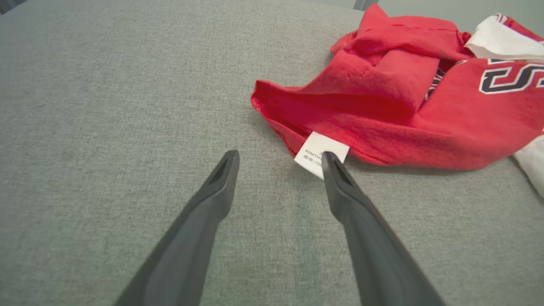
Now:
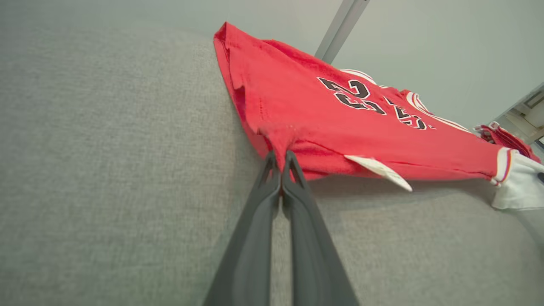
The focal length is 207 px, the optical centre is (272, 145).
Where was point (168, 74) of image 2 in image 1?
[219, 13]
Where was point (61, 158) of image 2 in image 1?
[160, 59]
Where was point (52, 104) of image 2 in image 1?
[148, 33]
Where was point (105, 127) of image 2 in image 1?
[183, 44]
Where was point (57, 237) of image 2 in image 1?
[164, 95]
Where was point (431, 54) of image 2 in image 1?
out of view
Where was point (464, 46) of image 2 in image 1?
out of view
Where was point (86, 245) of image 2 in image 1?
[182, 99]
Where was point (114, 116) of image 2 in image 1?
[187, 38]
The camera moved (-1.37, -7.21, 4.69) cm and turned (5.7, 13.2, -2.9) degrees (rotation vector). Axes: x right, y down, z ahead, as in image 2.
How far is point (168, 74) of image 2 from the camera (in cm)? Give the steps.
In image 1: (219, 13)
Lens distortion: small
Corrected for the turn = (219, 13) rotated by (-5.7, -13.2, 2.9) degrees = (176, 27)
Parallax in y = 27 - 74 = -47 px
Pixels from centre = 27 - 145 = -118 px
Depth = (focal length · move down - pixels from centre · move ahead) / parallax = (207 · (-7.21) - (-118) · 4.69) / (-47) = (-1492.47 - (-553.42)) / (-47) = -939.05 / (-47) = 20.0 cm
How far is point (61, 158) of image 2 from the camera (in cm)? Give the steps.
In image 1: (160, 59)
Lens distortion: too large to triangulate
Estimated depth ≈ 11.2 cm
